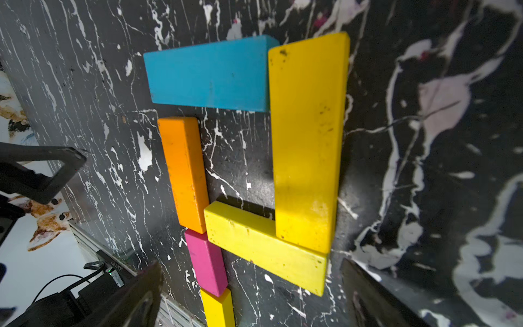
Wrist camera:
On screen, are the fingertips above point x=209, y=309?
Yep.
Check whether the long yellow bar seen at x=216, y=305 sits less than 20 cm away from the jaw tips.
Yep
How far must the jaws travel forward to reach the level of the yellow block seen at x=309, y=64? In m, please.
The yellow block seen at x=309, y=64: 0.016 m.
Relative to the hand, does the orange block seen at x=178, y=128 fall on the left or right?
The orange block seen at x=178, y=128? left.
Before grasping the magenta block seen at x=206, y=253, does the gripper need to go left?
Yep
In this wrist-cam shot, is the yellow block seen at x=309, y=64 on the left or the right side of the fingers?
I'd say right.
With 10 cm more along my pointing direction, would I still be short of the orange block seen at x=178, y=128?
Nope
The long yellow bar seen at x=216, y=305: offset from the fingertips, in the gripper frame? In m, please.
The gripper should go 0.037 m left, 0.105 m down and 0.040 m forward.
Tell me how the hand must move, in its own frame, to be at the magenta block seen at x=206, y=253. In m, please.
The TCP reaches the magenta block seen at x=206, y=253 after a tool-frame translation of 0.042 m left, 0.046 m down and 0.047 m forward.
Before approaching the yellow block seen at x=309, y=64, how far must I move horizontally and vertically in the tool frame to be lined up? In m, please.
In the tool frame, pointing the fingers straight at the yellow block seen at x=309, y=64 calls for a shift of 0.020 m right and 0.089 m up.
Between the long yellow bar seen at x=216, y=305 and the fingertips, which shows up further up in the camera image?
The fingertips are further up in the camera image.
